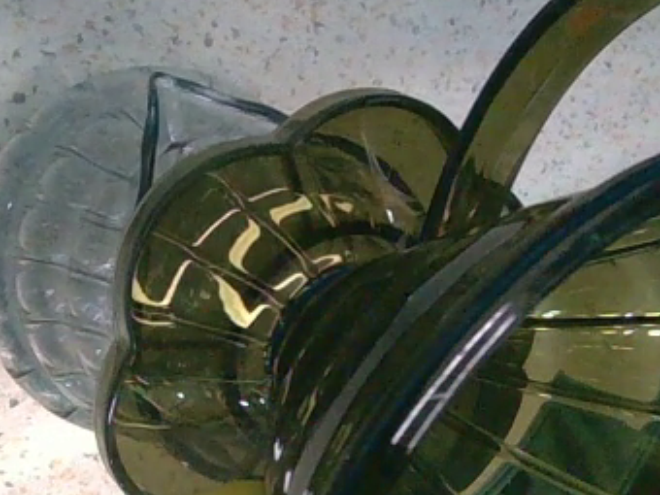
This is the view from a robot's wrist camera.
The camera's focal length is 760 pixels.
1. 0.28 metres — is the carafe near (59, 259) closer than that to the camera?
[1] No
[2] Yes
2
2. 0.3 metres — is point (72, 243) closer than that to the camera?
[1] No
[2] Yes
2
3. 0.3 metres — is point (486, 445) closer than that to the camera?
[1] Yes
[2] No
1
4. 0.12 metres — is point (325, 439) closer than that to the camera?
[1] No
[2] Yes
2
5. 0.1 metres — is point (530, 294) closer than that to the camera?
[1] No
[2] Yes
2
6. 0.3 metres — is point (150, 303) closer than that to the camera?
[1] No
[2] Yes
2
